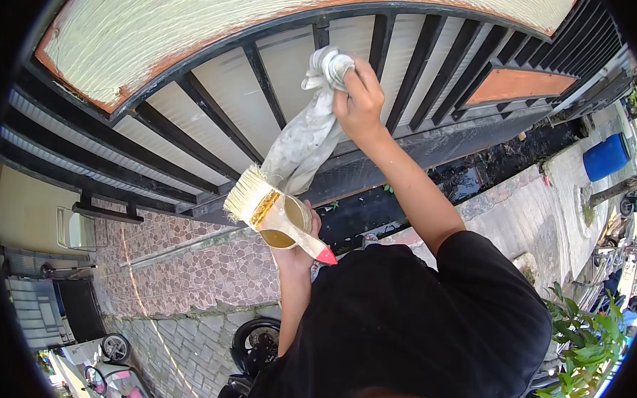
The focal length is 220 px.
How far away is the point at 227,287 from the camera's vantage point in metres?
1.438

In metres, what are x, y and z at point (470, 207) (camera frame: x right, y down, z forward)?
(1.175, 0.073, 1.405)

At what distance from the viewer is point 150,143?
361 mm

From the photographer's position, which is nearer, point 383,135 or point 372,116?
point 372,116

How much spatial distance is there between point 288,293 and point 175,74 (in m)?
0.424

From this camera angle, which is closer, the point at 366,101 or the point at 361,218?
the point at 366,101

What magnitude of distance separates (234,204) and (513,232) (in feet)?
6.751

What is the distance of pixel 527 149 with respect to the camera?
166.4 centimetres

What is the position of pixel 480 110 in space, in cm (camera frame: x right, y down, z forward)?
(66.2, -36.5, 66.0)

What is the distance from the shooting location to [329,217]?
1.841m

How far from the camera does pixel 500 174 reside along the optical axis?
1.655 metres

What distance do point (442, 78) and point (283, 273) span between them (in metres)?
0.568

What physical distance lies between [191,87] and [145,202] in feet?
1.574

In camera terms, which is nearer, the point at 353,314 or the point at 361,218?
the point at 353,314

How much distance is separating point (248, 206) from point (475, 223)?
1728mm

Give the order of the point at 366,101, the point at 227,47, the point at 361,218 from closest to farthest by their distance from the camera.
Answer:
the point at 227,47, the point at 366,101, the point at 361,218

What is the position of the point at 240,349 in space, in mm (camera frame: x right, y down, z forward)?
(-513, 961, 1098)

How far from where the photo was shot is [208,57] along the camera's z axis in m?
0.204

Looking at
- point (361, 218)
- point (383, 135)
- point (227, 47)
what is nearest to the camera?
point (227, 47)

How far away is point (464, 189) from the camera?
173.8cm

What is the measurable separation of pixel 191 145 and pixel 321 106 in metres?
0.287

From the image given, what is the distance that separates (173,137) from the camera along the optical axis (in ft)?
1.085

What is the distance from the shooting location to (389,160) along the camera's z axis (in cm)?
34.5
